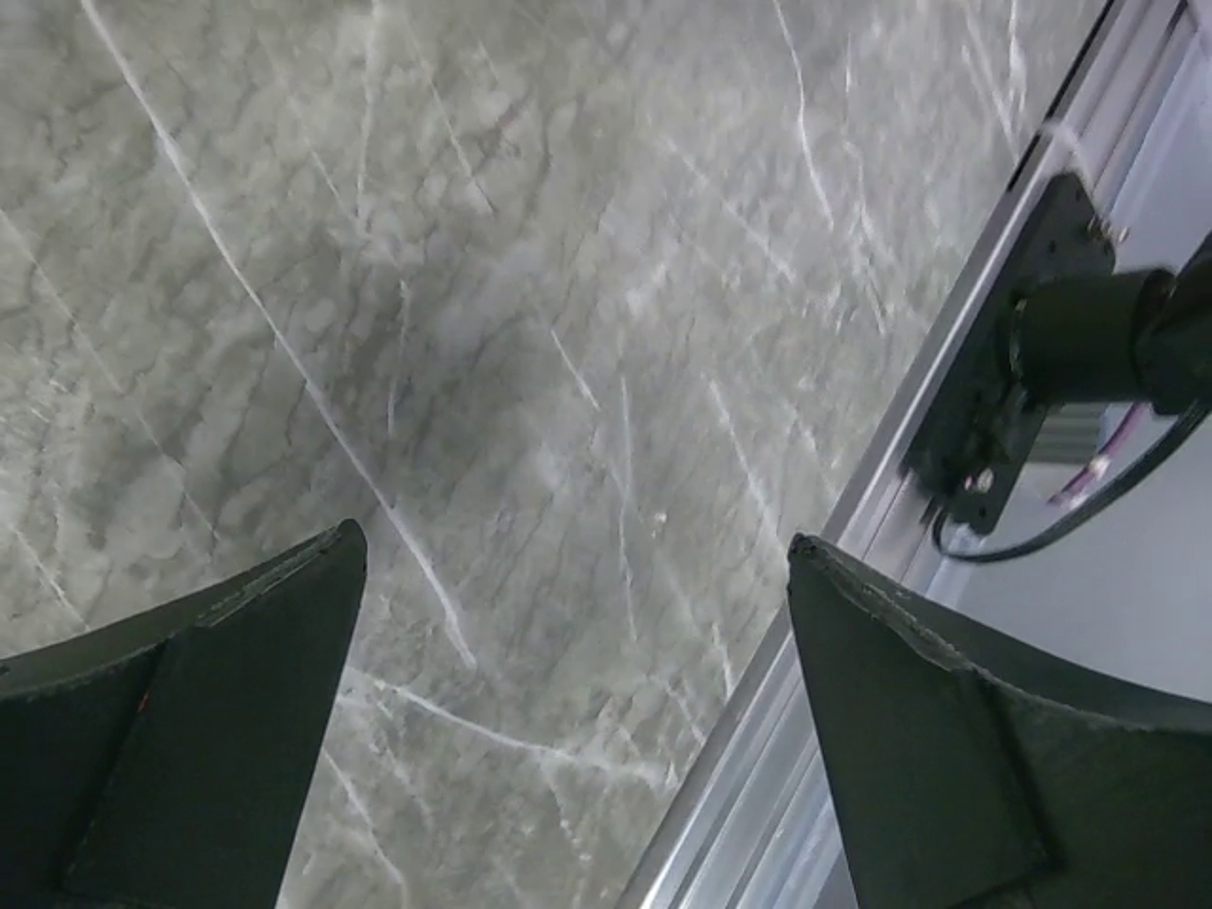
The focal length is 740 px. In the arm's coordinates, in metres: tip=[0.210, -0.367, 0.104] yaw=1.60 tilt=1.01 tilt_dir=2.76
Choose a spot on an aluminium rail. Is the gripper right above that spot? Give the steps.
Aluminium rail: at (758, 760)
Going straight down, the gripper lands at: (428, 518)
Offset right in the picture ≈ 0.140 m
Offset up in the picture ≈ -0.103 m
Picture right, in the arm's axes = (cos(yaw), sin(yaw)) = (cos(1.60), sin(1.60)) = (-0.029, 1.000)
Picture up, in the arm's axes = (-sin(yaw), cos(yaw)) = (-1.000, -0.029)
Move = offset right × picture right + offset up × picture up = 0.140 × (-0.029, 1.000) + (-0.103) × (-1.000, -0.029) = (0.099, 0.143) m
New position = tip + move = (0.210, -0.367) + (0.099, 0.143) = (0.309, -0.224) m
Distance to move = √(0.099² + 0.143²) = 0.174 m
Lined up (within 0.02 m)? 0.174 ≥ 0.02, so no
